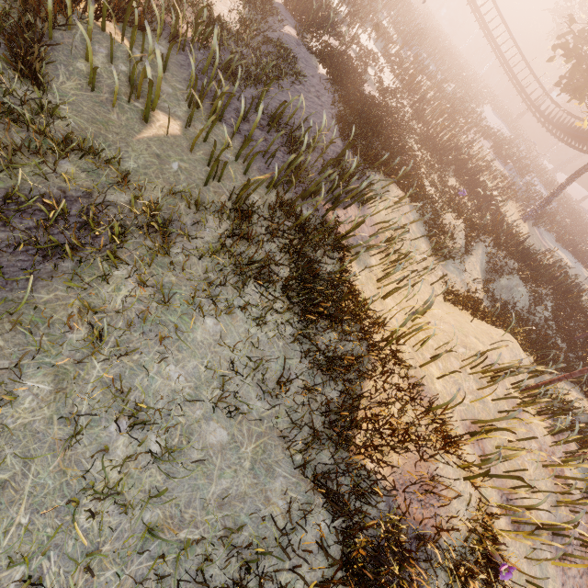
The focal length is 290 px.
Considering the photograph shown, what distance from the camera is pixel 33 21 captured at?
199 inches

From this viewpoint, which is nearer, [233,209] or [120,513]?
[120,513]

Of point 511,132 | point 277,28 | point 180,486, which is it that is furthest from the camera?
point 511,132

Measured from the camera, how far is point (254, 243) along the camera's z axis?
5812 mm

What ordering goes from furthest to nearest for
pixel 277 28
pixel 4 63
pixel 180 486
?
pixel 277 28 > pixel 4 63 > pixel 180 486

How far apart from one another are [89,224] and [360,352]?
550cm

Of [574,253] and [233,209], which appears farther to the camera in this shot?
[574,253]

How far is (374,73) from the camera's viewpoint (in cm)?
1812

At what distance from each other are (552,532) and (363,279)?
7.41 meters

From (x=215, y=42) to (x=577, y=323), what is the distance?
74.8ft

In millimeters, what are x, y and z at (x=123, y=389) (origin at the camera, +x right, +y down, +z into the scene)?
(-2045, 1141, 3527)

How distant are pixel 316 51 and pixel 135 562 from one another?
17.1m

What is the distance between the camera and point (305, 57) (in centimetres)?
1260

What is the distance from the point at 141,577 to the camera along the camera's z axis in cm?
299

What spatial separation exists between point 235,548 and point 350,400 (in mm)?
3110

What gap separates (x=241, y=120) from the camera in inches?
281

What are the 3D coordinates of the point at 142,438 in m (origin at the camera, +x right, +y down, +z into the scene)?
(-1.80, 1.72, 3.50)

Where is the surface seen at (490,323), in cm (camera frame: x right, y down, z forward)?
(817, 124, 1224)

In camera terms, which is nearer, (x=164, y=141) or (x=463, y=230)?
(x=164, y=141)

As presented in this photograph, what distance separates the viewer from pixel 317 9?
14398 millimetres

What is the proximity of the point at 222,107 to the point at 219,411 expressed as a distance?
722cm

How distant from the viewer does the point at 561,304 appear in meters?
16.6

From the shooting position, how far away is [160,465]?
3.53m
